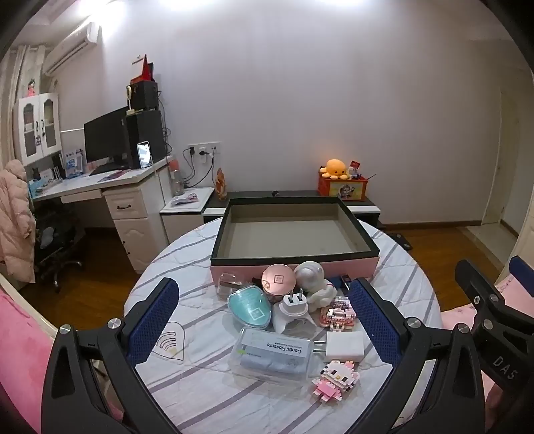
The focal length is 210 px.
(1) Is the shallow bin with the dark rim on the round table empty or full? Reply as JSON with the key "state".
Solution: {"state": "empty"}
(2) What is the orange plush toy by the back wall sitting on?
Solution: A red box
(3) Not the length, the width: how wide is the rose-gold round tin at 278,278? Roughly is fine. Say it as you would aloud.
Solution: Two inches.
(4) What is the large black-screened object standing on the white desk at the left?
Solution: A computer monitor
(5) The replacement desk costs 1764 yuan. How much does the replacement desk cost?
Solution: 1764 yuan
(6) which one is more distant the white plug adapter at 295,303 or the orange plush at 337,170
Solution: The orange plush.
